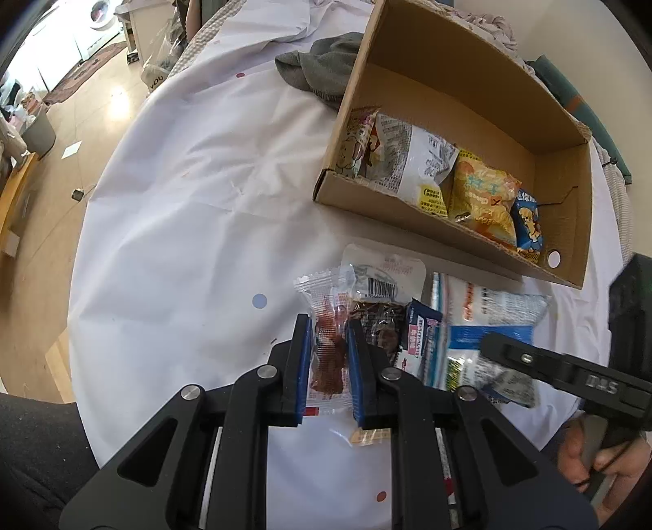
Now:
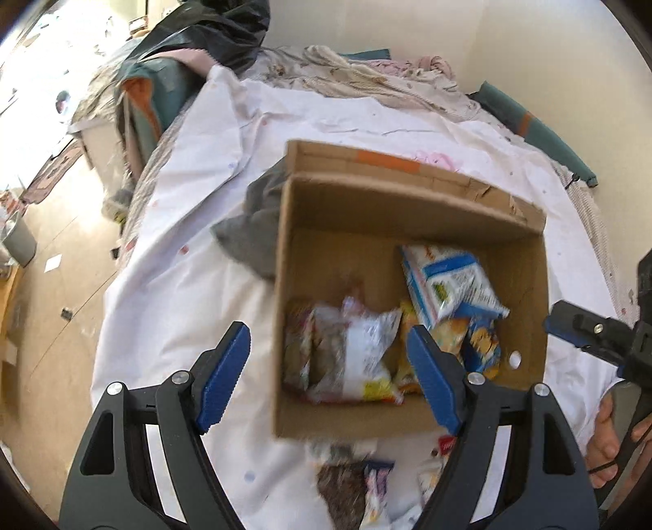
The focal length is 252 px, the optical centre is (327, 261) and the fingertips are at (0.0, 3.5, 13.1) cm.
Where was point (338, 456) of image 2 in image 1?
[378, 293]
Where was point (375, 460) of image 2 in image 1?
[422, 309]
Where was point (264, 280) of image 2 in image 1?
[324, 103]
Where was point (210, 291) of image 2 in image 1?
[264, 102]
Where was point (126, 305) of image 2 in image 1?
[164, 106]
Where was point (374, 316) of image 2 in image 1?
[436, 135]
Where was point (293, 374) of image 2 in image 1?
[343, 167]
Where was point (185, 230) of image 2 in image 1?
[242, 64]
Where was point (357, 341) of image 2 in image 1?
[420, 142]
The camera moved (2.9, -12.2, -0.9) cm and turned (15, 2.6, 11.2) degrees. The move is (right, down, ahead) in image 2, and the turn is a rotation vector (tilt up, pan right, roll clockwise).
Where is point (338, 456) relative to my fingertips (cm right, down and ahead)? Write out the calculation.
Same point in image 1: (378, 293)
Lens distortion: too large to triangulate
Depth by eye ~ 18.7 cm
Right of the camera ~ 1.1 cm
Down from the camera ~ 18.7 cm
Offset = (right, down, depth) - fingertips = (1.1, 18.7, 18.7) - (0.0, 3.5, 13.1) = (1.1, 15.2, 5.6) cm
Would closing now pinch that exact spot? no
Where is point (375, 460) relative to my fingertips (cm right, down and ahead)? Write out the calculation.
Same point in image 1: (422, 309)
Lens distortion: too large to triangulate
Depth by eye ~ 17.7 cm
Right of the camera ~ 4.5 cm
Down from the camera ~ 18.6 cm
Offset = (right, down, depth) - fingertips = (4.5, 18.6, 17.7) - (0.0, 3.5, 13.1) = (4.5, 15.1, 4.6) cm
Would closing now pinch that exact spot? no
